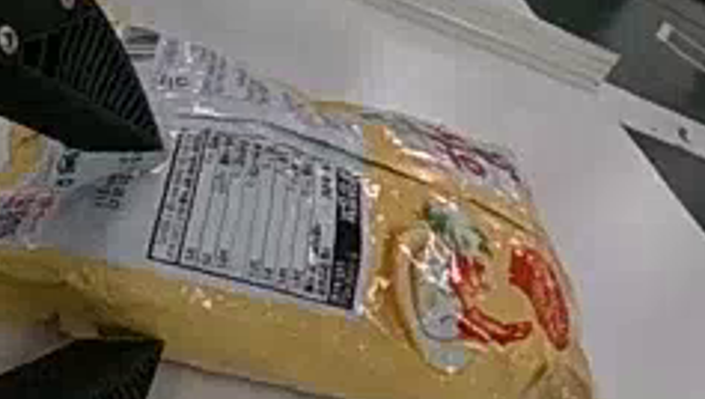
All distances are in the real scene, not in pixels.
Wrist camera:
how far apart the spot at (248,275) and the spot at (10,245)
2.7 inches or so.
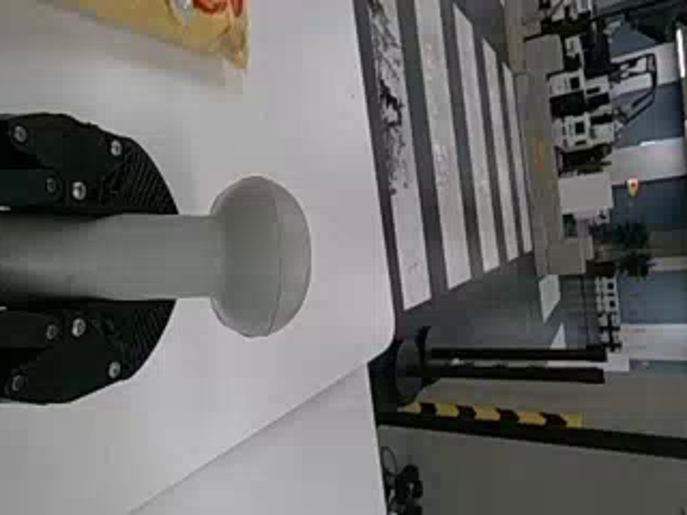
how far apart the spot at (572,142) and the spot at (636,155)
213.1 inches or so.
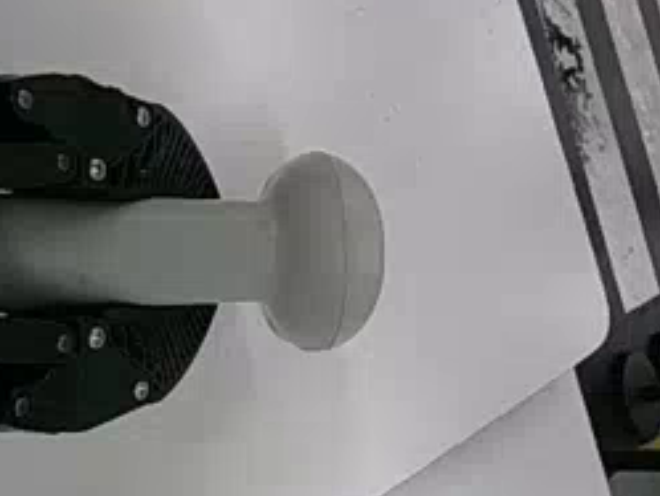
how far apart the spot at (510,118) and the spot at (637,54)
118.0 inches or so.
